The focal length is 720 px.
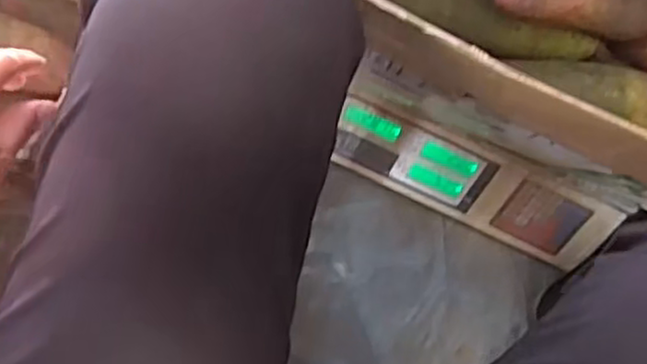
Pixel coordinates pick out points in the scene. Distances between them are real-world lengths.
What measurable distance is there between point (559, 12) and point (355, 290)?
0.362m

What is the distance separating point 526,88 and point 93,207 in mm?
236

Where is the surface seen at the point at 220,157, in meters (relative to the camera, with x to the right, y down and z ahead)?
(-0.047, -0.012, 0.341)

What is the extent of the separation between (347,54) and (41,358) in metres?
0.202

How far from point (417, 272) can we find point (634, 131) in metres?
0.384

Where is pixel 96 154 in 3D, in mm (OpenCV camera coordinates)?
(-99, -13, 322)

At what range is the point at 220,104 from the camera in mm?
332

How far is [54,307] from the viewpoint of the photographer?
13.46 inches

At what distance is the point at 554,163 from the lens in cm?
65.9

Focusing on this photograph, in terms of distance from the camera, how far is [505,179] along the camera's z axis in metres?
0.695

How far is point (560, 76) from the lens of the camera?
20.63 inches

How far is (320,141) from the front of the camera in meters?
0.366

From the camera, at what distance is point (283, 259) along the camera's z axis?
1.246 ft

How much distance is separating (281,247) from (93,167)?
0.339 feet

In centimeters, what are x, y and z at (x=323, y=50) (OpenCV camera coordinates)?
(0.1, -6.4, 34.2)

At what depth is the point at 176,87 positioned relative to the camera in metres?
0.322

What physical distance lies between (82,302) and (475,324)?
50.1 centimetres

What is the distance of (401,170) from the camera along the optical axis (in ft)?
2.363
